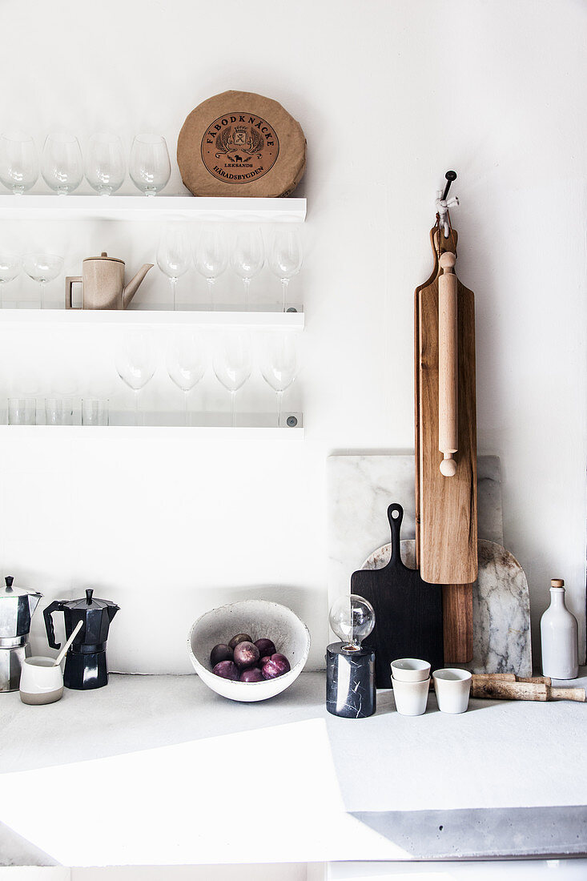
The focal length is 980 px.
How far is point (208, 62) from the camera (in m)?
2.047
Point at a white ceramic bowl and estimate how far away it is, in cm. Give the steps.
Position in the image: (257, 629)
Endpoints: (187, 649), (309, 640)
Span in the image = √((309 - 187)² + (649 - 640)²) = 122 px
Physical span ≈ 24.3 cm
Depth = focal length · physical span / span in the image = 980 · 24.3 / 122 = 195.2 cm
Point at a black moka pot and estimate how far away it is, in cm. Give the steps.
Position in the image: (85, 641)
Endpoints: (86, 689), (87, 589)
Span in the image = √((87 - 86)² + (689 - 589)²) = 100 px
Physical span ≈ 19.6 cm
Depth = focal length · physical span / span in the image = 980 · 19.6 / 100 = 192.1 cm
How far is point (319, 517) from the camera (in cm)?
205.1
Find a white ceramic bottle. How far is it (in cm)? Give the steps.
Position in the image: (559, 636)
Endpoints: (556, 578), (561, 678)
Span in the image = √((561 - 556)² + (678 - 578)²) = 100 px
Physical span ≈ 20.0 cm
Depth = focal length · physical span / span in the image = 980 · 20.0 / 100 = 196.0 cm
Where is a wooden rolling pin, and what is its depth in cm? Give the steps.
Position in the image: (447, 366)
Endpoints: (447, 251), (448, 476)
Span in the image = √((448 - 447)² + (476 - 251)²) = 225 px
Physical span ≈ 44.4 cm
Depth = focal length · physical span / span in the image = 980 · 44.4 / 225 = 193.4 cm
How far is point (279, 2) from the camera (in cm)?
204.5
